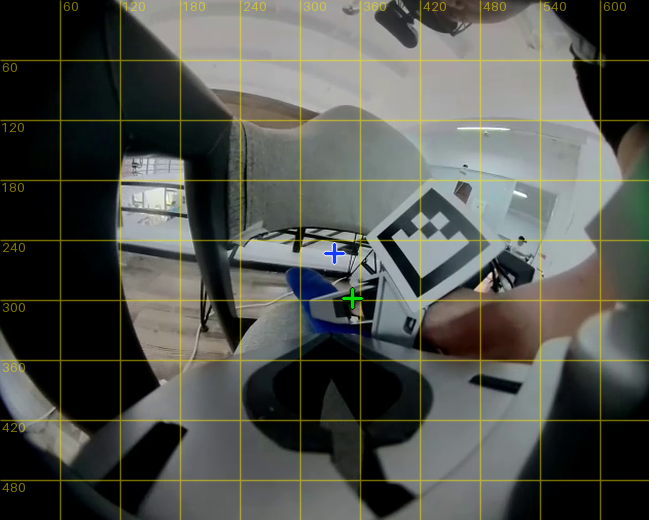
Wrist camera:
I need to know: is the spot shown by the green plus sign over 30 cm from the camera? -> No.
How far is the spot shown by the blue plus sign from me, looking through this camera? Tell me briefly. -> Roughly 132.2 cm.
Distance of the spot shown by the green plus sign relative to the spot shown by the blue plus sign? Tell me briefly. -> Looks like 118.8 cm.
